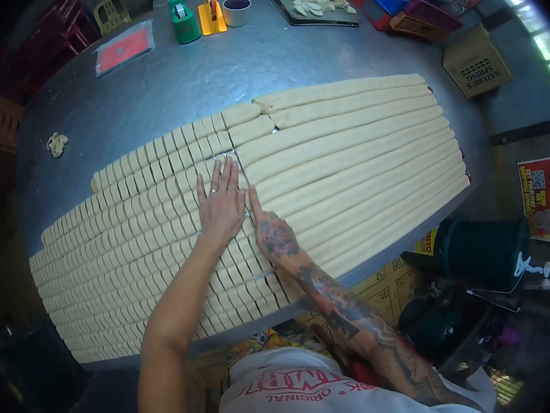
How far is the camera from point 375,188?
1.782 ft

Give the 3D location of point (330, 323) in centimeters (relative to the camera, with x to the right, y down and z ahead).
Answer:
(10.2, 21.7, 33.8)

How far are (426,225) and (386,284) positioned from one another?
1021 millimetres

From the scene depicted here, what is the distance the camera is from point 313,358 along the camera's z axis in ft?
1.379

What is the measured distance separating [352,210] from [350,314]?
11.30 inches

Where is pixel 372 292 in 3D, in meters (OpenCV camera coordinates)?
(0.730, 0.643, 1.376)

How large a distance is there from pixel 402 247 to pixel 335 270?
0.248 meters

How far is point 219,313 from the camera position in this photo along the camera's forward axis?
18.60 inches

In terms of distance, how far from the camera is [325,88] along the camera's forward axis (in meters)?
0.529

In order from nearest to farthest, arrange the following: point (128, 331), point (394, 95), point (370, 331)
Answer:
point (370, 331) < point (128, 331) < point (394, 95)

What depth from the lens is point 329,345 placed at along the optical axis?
0.542 m

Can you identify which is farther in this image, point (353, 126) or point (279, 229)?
point (353, 126)

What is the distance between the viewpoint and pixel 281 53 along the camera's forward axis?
0.537 meters

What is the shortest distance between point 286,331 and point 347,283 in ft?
0.954

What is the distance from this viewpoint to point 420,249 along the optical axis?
3.874 ft

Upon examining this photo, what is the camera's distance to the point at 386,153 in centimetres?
55.7

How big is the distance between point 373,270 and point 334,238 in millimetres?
181

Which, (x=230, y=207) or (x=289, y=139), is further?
(x=289, y=139)

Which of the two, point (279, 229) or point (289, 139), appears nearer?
point (279, 229)

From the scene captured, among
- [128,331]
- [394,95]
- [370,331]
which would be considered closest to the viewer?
[370,331]

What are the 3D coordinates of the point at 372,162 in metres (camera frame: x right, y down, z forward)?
(0.278, -0.126, 0.550)

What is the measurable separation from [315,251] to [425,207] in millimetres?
426

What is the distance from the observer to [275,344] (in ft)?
1.653
